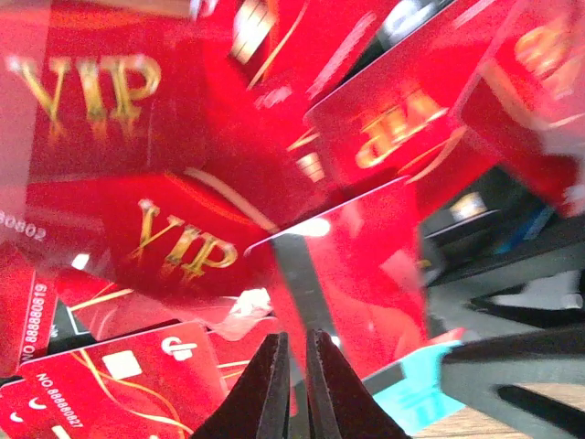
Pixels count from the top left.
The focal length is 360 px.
- Which one's further back, pixel (x=536, y=21) or pixel (x=469, y=309)? Format: JSON
- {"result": "pixel (x=469, y=309)"}
- camera to pixel (x=218, y=216) distance pls
Give it in cm. Roughly is fine. Format: JSON
- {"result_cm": 10}
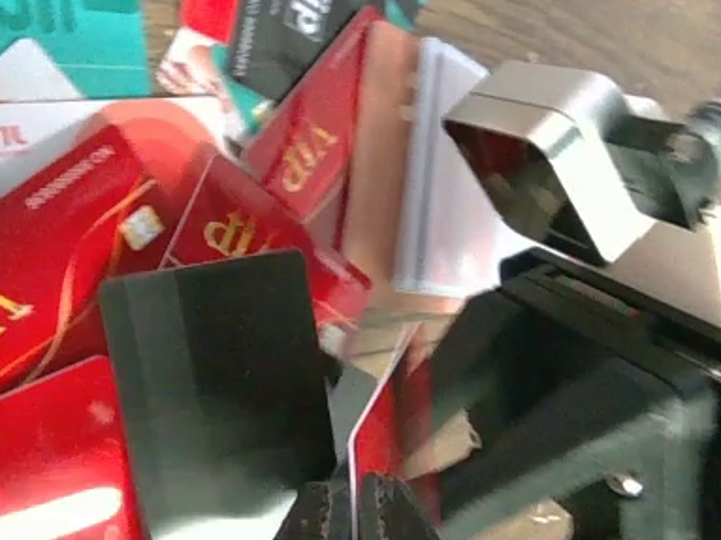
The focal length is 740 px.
- Which one's further back, pixel (x=309, y=396) or pixel (x=2, y=471)? Format: JSON
- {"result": "pixel (x=309, y=396)"}
- camera to pixel (x=8, y=189) distance pls
Give it in cm. Roughly is fine. Format: JSON
- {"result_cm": 18}
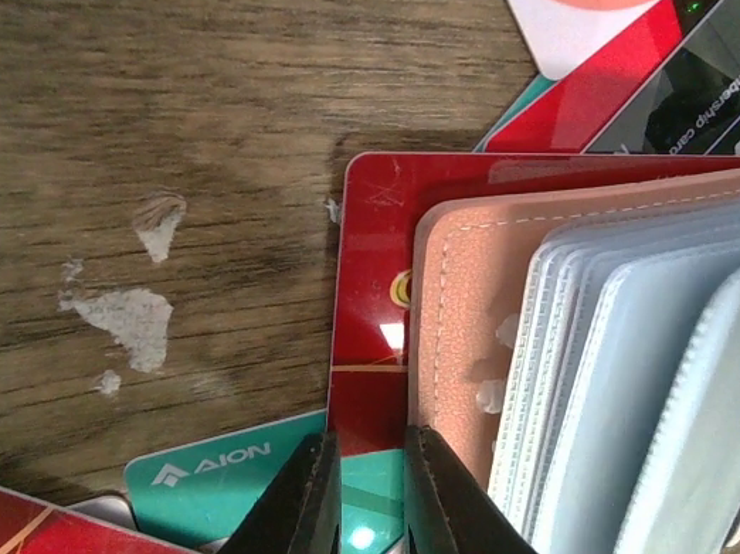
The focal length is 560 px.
- camera to pixel (x=243, y=169) distance pls
Give it in cm. Roughly is fine. Format: JSON
- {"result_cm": 7}
